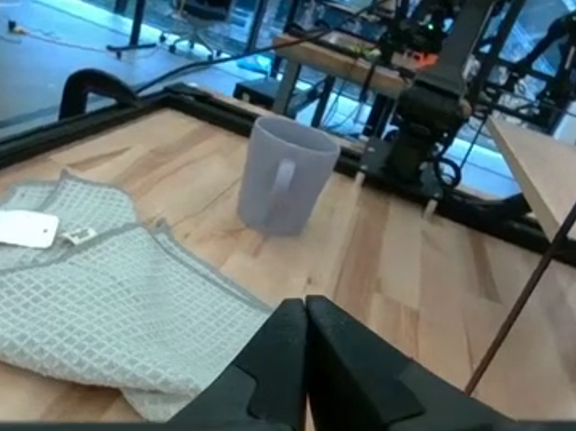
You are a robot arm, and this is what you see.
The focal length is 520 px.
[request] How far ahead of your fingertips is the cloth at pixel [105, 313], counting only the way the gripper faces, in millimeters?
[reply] 179 millimeters
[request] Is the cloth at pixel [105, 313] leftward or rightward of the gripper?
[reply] Left
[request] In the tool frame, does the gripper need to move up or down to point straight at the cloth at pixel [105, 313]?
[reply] Down
